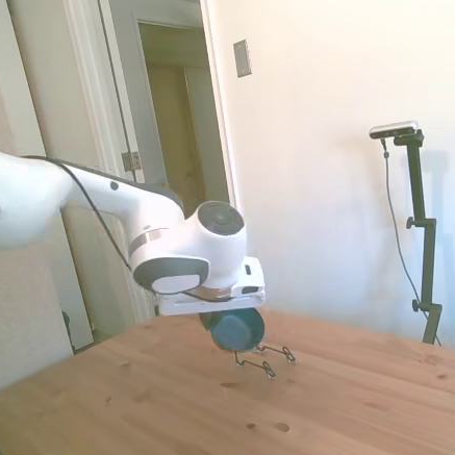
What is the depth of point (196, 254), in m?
0.60
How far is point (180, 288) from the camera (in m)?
0.62
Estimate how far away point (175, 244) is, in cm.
58.6
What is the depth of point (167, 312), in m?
0.75
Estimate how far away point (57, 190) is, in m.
0.49
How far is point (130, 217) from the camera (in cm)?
63.7
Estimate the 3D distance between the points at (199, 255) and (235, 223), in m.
0.07
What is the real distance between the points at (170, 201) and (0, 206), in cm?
26.3
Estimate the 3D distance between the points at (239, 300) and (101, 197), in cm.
30.8
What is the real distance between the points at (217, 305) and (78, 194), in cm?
31.7
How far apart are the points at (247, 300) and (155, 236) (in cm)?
24.5
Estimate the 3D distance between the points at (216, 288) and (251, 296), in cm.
11.1
